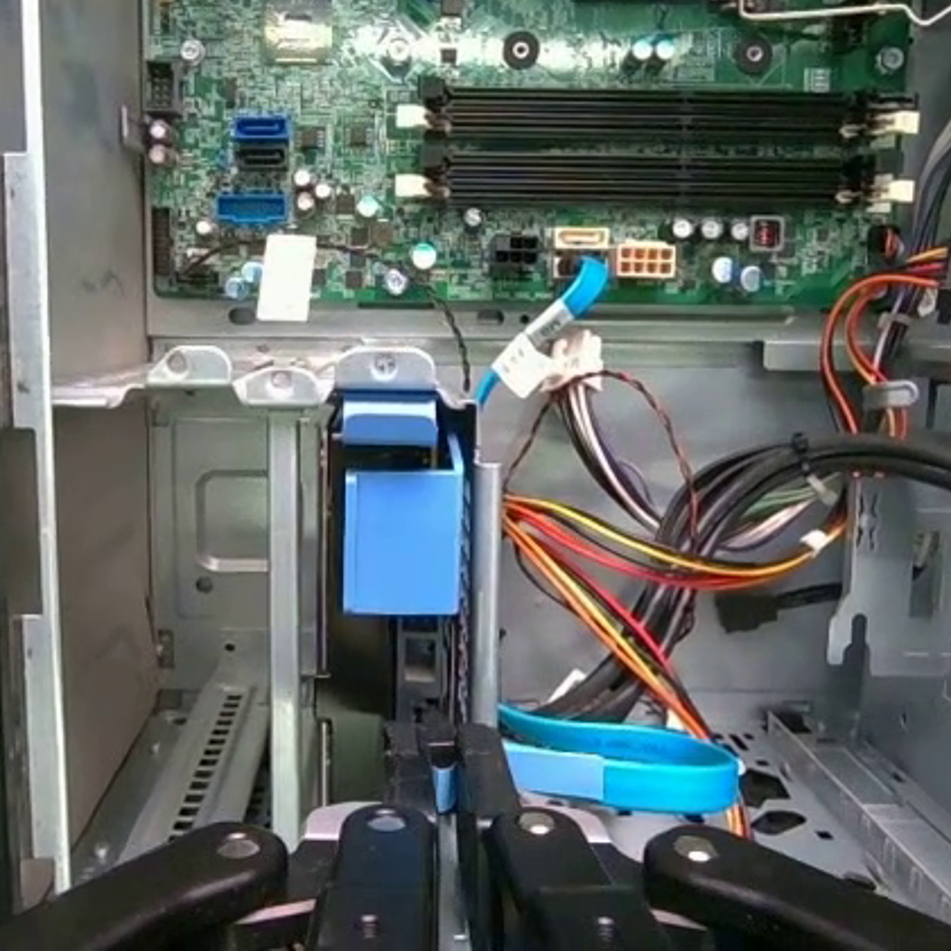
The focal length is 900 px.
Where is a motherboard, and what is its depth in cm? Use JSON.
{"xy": [480, 80], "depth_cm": 28.6}
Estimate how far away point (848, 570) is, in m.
0.260
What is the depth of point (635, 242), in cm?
28.4
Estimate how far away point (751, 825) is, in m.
0.258
